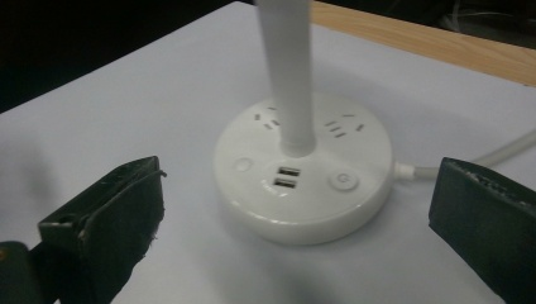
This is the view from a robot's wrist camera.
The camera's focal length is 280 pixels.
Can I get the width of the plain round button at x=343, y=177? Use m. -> Just about 0.016 m.
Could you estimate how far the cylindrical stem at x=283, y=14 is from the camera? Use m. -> It's about 0.111 m away.
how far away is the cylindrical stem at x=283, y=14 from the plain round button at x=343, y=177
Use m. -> The distance is about 0.091 m.
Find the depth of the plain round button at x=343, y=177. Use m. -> Depth: 0.155 m.
